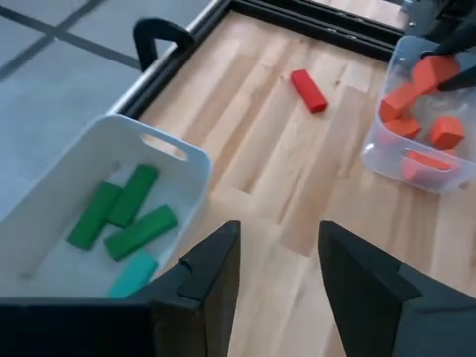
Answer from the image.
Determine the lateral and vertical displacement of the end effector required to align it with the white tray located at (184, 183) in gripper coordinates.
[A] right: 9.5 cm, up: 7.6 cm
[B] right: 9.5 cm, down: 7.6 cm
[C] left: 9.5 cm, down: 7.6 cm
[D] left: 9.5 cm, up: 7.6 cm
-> C
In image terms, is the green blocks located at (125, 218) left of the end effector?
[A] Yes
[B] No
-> A
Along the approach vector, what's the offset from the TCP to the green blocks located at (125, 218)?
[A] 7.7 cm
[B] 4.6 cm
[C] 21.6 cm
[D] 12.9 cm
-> C
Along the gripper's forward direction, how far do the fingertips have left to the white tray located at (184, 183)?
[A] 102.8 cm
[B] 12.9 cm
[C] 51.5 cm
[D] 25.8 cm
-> D
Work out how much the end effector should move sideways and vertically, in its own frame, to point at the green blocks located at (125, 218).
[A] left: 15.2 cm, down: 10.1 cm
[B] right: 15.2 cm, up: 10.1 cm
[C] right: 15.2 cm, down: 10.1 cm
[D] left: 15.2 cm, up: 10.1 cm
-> A
